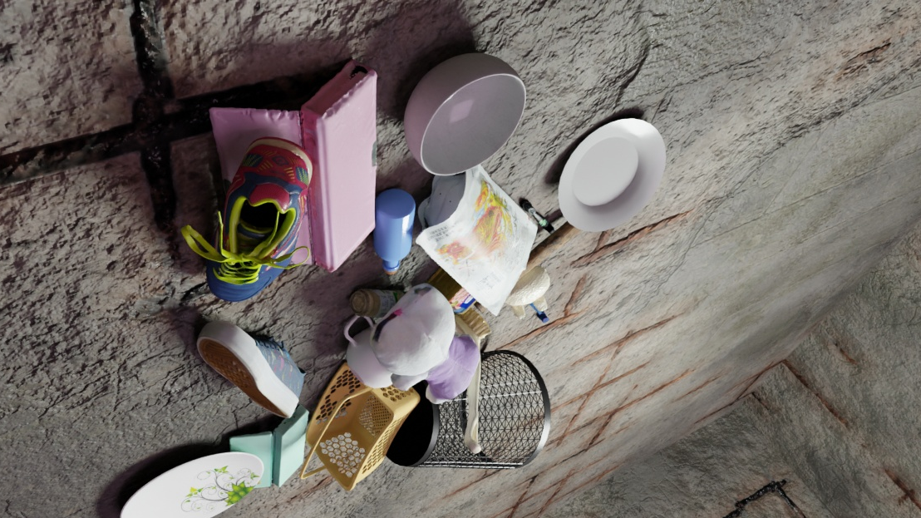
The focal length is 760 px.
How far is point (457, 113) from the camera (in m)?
0.772
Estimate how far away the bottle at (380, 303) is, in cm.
106.8
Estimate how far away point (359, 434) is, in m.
1.135
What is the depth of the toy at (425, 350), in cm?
106.9
